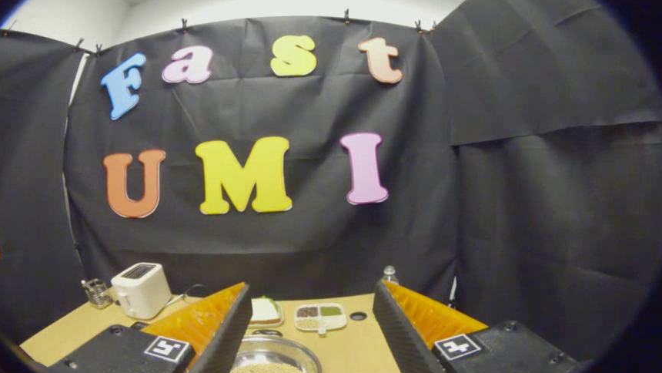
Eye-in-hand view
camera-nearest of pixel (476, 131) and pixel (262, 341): Pixel (262, 341).
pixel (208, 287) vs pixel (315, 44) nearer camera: Pixel (208, 287).
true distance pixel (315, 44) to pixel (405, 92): 49.1 cm.
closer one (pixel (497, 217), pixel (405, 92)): Pixel (497, 217).
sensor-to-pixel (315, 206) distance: 95.7 cm.
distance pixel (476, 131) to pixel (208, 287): 130.4 cm.
